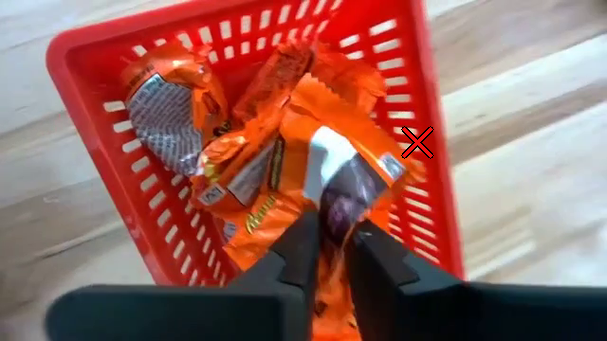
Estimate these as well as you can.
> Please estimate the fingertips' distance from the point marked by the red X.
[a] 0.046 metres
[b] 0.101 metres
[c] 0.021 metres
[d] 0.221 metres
a
